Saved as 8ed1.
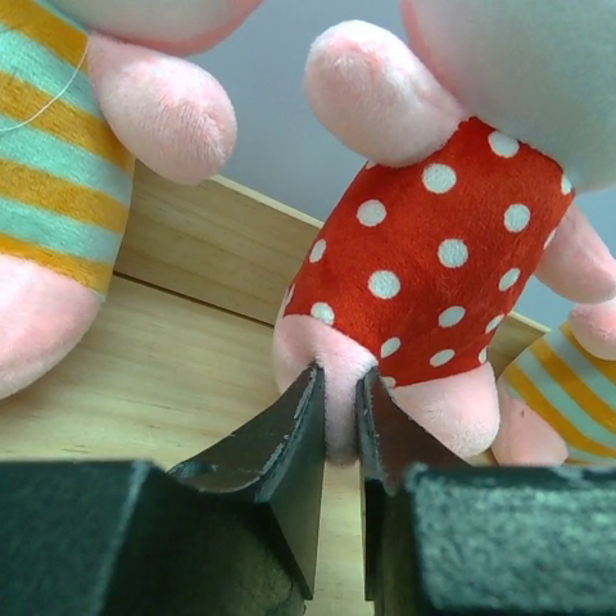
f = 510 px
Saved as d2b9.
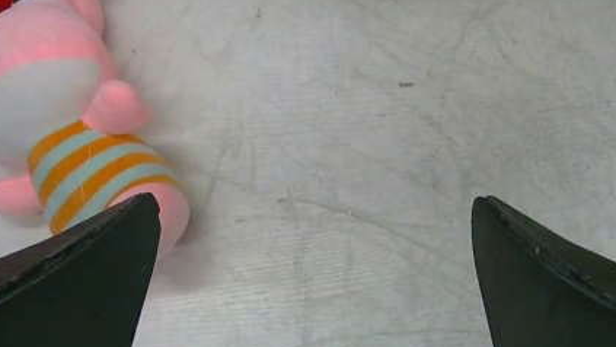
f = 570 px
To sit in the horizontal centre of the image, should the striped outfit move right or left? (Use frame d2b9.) Right.
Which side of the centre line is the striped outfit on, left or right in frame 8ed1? Right.
